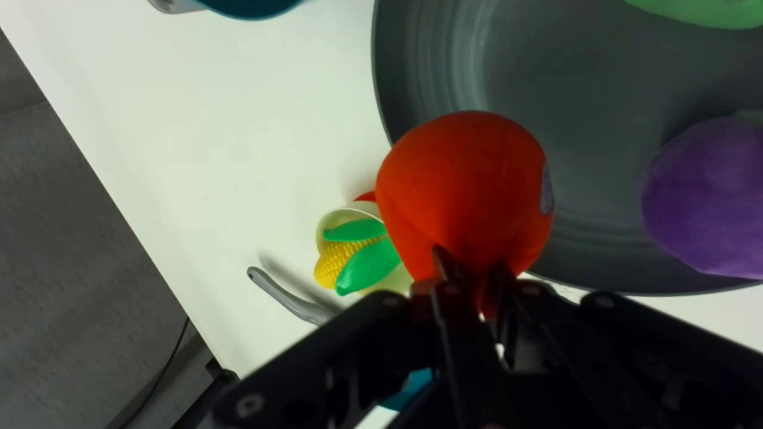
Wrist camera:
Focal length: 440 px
breadth of the round orange-red toy near (462, 186) ... 0.06 m
